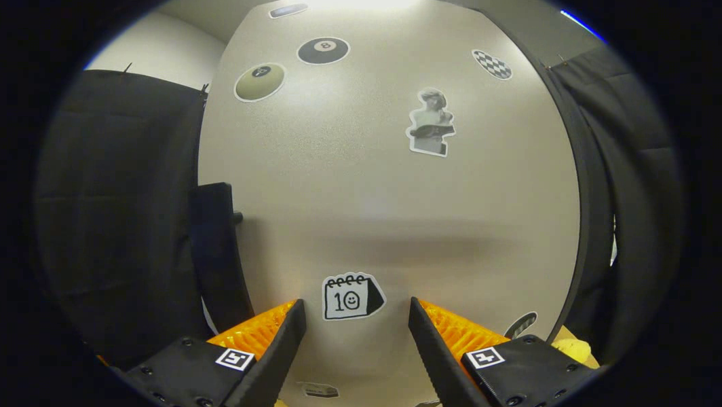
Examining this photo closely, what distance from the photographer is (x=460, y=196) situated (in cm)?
13.7

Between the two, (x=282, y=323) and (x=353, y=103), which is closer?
(x=282, y=323)

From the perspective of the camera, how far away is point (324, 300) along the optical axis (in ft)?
0.43

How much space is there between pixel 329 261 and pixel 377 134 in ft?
0.33

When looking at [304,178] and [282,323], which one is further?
[304,178]

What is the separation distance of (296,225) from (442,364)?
124mm

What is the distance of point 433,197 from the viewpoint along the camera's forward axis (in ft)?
0.45

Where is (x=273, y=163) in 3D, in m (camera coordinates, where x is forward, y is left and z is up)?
(0.138, 0.059, 0.032)

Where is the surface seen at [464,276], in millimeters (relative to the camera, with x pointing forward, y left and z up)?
(134, -74, -58)

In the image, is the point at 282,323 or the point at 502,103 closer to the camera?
the point at 282,323

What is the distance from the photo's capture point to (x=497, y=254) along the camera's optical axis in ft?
0.45

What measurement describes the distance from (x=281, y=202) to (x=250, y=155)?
4.7cm

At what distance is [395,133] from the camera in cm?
14.0

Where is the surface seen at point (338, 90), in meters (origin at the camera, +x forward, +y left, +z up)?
(0.142, 0.016, 0.096)

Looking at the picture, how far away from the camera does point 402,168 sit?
13.8 centimetres

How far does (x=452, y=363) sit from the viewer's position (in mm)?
60

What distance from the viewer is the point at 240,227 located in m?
0.14

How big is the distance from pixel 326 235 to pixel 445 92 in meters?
0.15

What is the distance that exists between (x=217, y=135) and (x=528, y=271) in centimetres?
28.7

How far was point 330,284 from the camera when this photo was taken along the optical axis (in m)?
0.13

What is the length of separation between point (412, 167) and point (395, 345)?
5.83 inches
